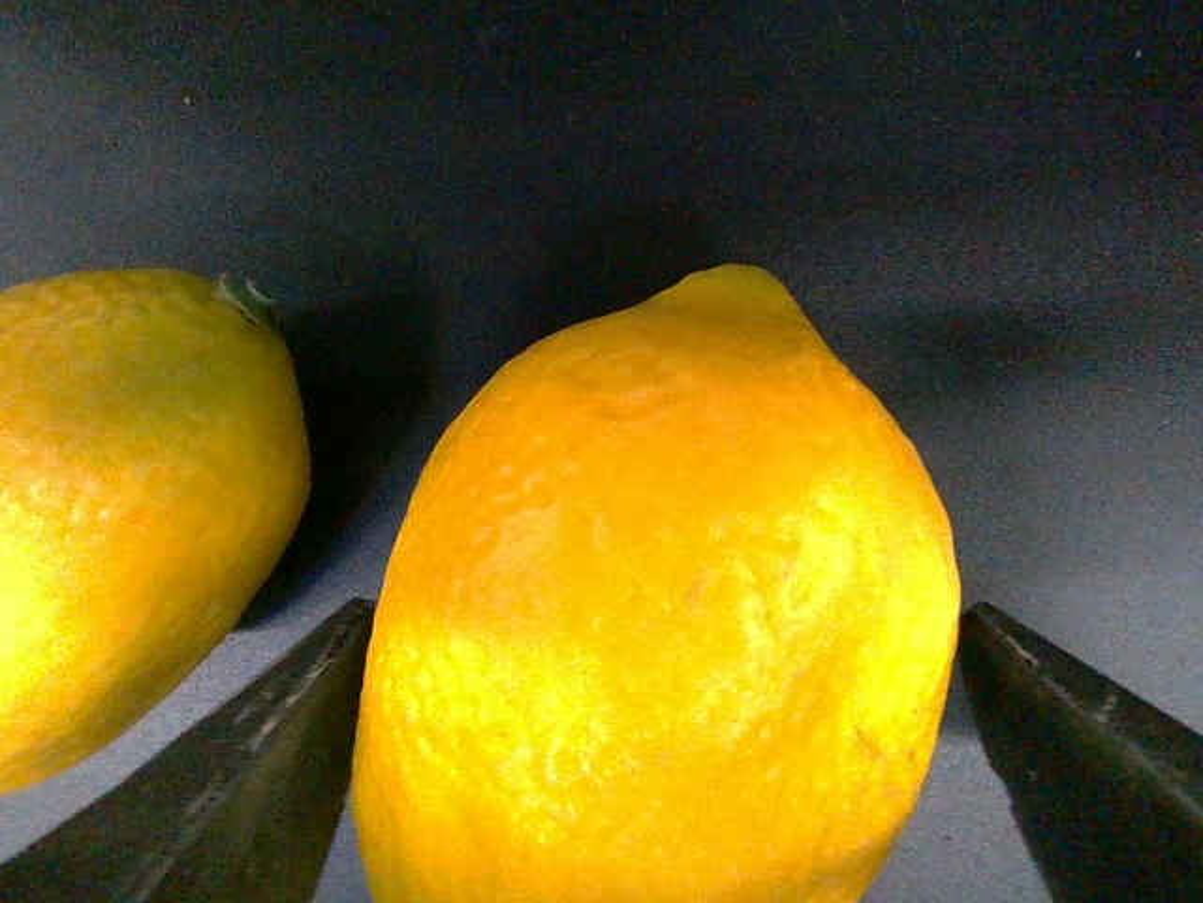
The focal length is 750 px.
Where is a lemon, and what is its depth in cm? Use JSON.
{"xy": [666, 634], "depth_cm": 6.4}
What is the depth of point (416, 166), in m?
0.123
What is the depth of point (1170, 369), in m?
0.111
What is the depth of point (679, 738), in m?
0.063
